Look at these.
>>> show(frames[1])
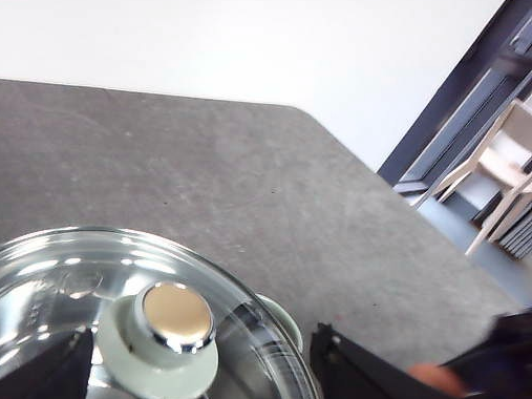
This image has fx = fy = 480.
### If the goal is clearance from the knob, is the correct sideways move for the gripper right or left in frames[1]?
right

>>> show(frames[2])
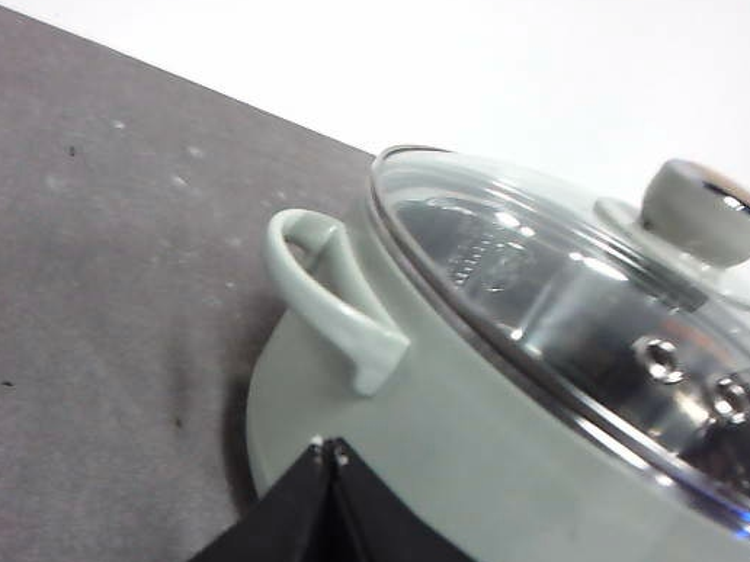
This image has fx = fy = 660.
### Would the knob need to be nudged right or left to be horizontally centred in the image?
left

